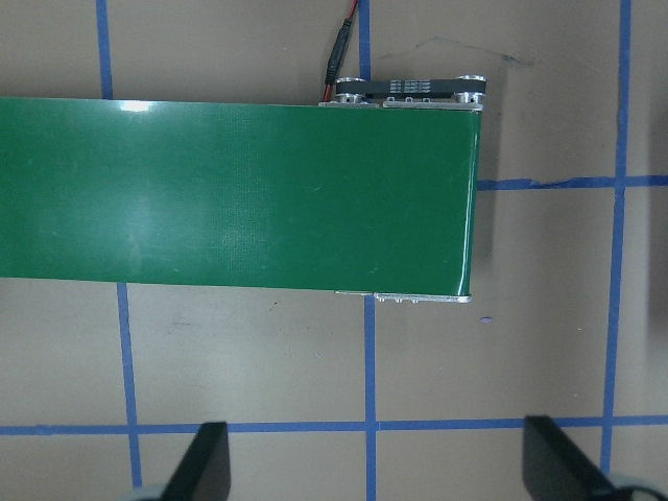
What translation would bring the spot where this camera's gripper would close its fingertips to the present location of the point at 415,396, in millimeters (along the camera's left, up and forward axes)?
(-65, -89, 324)

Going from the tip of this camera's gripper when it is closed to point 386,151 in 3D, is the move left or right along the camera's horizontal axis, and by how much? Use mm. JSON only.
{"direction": "right", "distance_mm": 26}

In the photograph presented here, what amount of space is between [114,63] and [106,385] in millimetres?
315

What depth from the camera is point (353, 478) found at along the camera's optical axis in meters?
0.497

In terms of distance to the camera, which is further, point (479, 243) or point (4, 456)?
point (4, 456)

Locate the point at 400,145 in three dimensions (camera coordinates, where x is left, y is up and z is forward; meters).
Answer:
(-0.048, 0.081, 0.383)

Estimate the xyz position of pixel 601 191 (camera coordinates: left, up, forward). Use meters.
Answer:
(-0.246, 0.053, 0.453)

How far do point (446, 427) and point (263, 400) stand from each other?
0.187m

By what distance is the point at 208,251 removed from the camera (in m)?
0.396

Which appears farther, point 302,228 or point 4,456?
point 4,456

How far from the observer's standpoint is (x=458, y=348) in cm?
47.6

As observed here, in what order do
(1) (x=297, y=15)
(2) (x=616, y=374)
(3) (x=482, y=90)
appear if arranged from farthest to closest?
(2) (x=616, y=374) > (1) (x=297, y=15) > (3) (x=482, y=90)

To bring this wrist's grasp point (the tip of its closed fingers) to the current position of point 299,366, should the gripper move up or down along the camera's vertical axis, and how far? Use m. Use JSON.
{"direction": "down", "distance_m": 0.059}

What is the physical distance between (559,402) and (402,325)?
177mm

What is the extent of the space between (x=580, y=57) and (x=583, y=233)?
0.529 ft

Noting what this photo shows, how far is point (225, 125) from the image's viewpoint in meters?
0.385

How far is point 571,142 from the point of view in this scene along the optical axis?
0.448 metres

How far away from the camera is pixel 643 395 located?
1.570 feet

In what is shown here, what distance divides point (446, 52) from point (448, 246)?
0.603 ft

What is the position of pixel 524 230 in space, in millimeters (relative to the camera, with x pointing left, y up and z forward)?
(-175, 16, 459)

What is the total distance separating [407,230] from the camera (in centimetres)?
39.1

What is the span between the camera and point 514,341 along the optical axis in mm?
474

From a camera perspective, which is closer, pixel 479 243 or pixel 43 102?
pixel 43 102

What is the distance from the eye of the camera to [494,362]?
47.7 cm

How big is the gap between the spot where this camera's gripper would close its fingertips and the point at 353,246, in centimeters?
24.1

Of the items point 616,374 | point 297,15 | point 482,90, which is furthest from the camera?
point 616,374

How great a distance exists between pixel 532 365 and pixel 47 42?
556 millimetres
